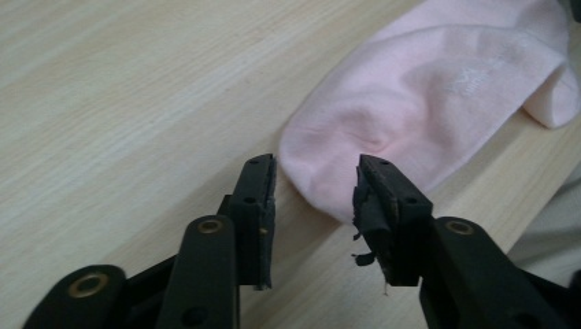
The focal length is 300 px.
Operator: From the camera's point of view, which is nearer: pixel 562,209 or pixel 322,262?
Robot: pixel 322,262
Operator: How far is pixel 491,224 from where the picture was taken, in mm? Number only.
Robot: 131
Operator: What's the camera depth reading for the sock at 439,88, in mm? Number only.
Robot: 130
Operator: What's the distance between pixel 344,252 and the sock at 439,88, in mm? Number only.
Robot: 82
